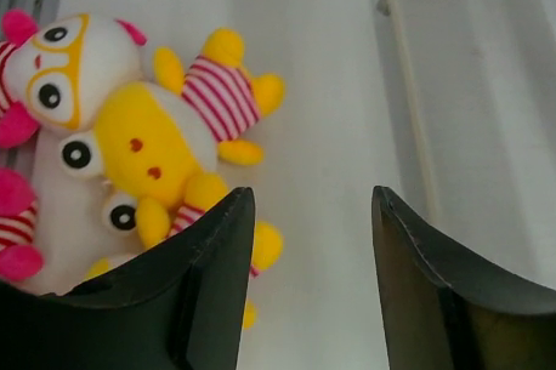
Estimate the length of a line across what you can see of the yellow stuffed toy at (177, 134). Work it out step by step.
Physical size ≈ 17.8 cm
Edge pixels: (106, 204), (245, 69)
Size in the image = √((245 − 106)² + (204 − 69)²) = 194 px
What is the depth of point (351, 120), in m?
0.54
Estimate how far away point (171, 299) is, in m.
0.07
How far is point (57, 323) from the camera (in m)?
0.04
